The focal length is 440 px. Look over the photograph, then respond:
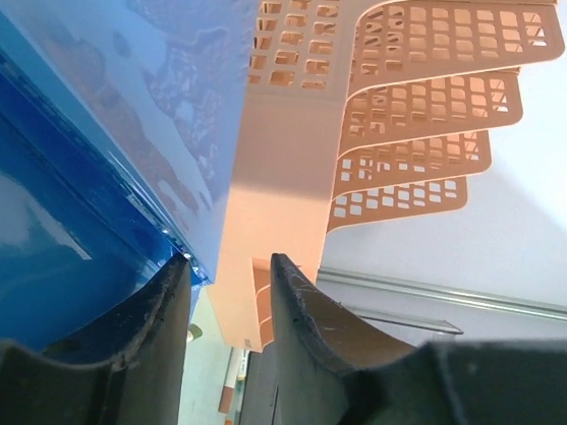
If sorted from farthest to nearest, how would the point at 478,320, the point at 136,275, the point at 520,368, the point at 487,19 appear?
the point at 478,320 → the point at 487,19 → the point at 136,275 → the point at 520,368

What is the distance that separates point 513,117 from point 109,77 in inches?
18.62

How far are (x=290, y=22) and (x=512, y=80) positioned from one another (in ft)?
1.01

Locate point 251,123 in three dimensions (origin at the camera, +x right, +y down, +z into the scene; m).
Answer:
(-0.019, -0.052, 0.253)

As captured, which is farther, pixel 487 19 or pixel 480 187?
pixel 480 187

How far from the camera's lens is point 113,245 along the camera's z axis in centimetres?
10.8

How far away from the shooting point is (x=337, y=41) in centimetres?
29.5

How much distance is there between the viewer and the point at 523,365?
0.115 feet

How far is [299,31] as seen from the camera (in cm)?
30.1

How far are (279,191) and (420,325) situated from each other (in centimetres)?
54.4

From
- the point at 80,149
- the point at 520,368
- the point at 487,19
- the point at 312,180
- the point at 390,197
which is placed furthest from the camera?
the point at 390,197

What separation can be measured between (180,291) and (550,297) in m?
1.15

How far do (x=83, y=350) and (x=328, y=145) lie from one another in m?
0.19

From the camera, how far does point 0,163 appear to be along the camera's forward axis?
2.90 inches

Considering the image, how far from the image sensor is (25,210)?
8.0cm

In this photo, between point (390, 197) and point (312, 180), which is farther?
point (390, 197)

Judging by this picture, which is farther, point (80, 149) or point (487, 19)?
point (487, 19)

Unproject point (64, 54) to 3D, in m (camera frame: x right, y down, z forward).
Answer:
(-0.043, -0.031, 0.082)

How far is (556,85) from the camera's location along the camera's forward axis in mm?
570

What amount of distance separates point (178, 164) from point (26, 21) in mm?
67

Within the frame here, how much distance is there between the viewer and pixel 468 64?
0.40 metres

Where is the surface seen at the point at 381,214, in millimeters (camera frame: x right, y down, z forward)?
(128, 2, 600)

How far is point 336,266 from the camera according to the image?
1.10 meters
